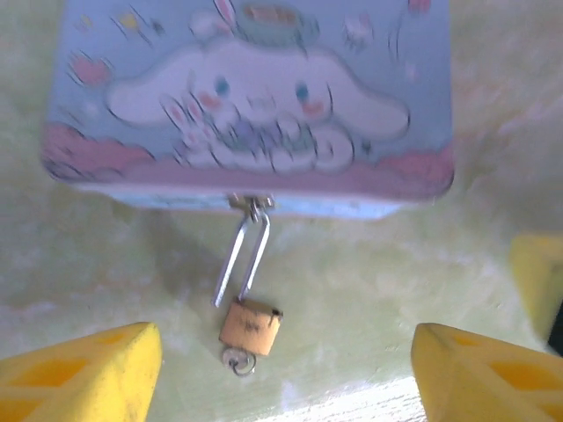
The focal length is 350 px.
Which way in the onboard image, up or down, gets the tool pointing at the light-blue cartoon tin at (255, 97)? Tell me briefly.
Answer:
The answer is up.
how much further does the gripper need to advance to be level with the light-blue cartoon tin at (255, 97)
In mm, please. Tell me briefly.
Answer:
That'd be 85 mm.
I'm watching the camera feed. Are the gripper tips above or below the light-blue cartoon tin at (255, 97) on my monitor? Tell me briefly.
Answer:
The gripper tips appear below the light-blue cartoon tin at (255, 97) in the shot.
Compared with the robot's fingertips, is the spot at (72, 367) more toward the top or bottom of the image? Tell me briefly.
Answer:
The spot at (72, 367) is nearer the bottom of the image than the robot's fingertips.
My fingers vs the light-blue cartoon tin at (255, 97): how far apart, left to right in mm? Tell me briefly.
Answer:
Just about 14 mm to the left.
